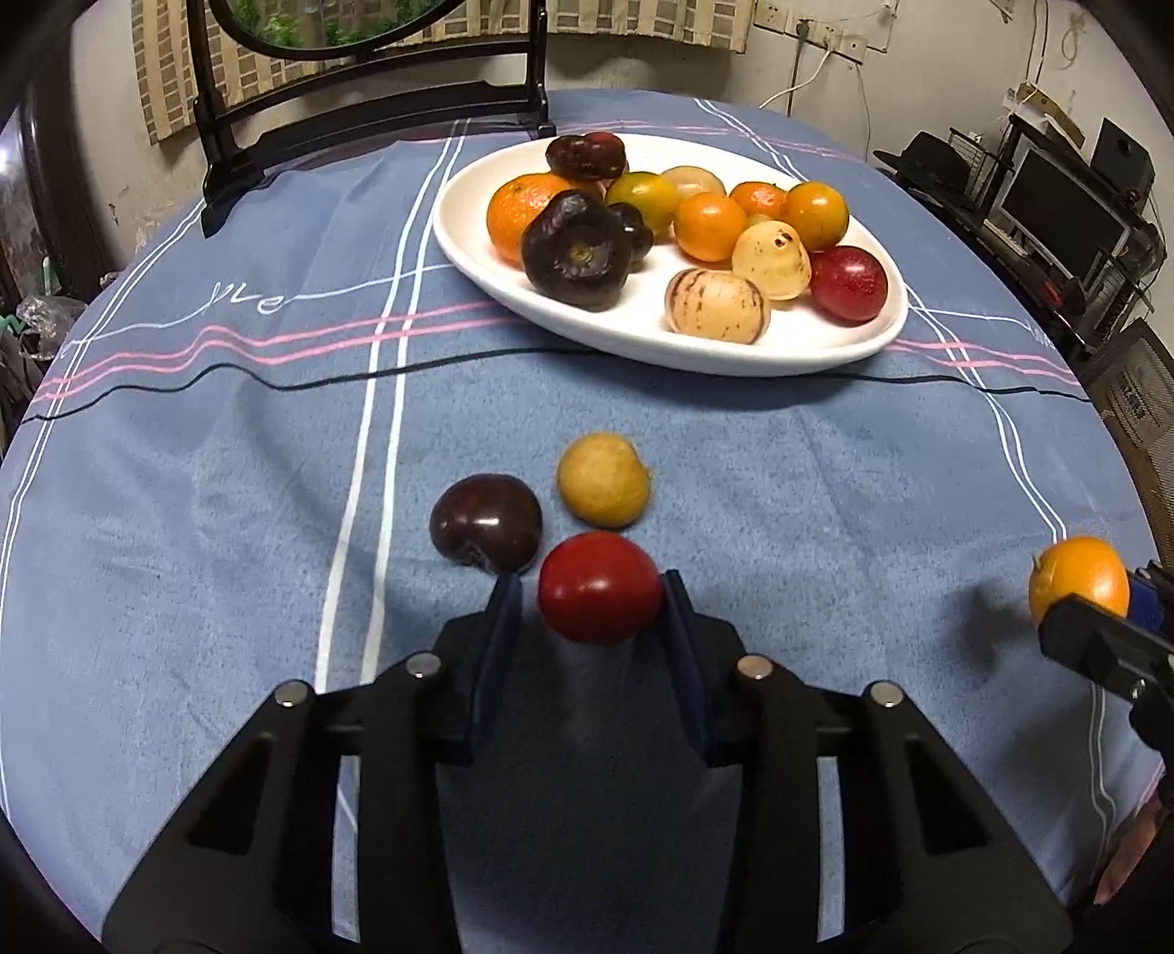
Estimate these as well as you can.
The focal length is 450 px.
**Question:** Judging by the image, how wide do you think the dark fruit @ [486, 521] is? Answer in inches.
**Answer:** 1.2 inches

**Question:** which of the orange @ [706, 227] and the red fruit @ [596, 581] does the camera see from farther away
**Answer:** the orange

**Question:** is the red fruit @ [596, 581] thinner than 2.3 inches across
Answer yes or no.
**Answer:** yes

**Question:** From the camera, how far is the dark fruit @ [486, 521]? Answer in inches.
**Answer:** 4.7 inches

